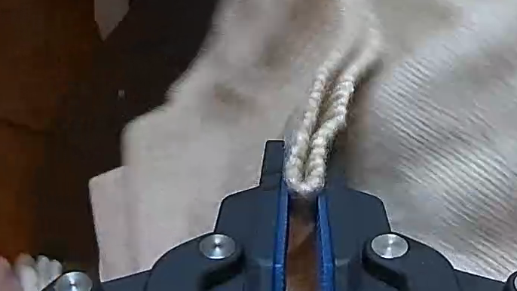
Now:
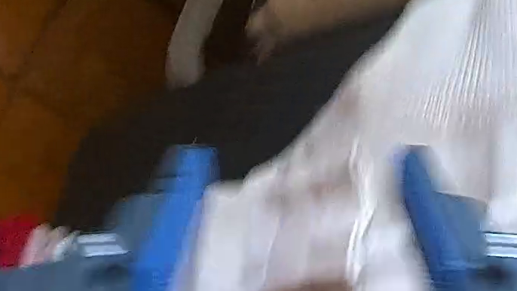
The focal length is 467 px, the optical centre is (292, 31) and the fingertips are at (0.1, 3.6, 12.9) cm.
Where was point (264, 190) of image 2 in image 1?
[198, 93]
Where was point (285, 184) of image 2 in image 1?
[223, 75]
